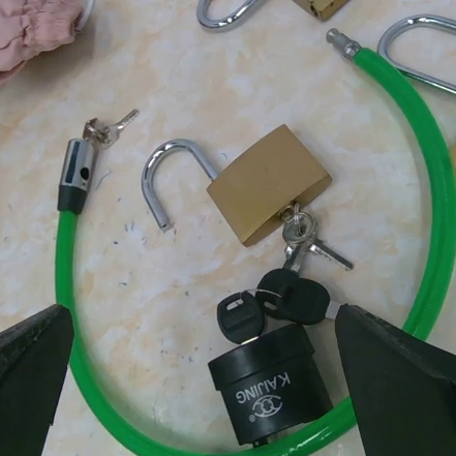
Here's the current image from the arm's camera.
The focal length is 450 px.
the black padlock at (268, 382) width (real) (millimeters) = 52
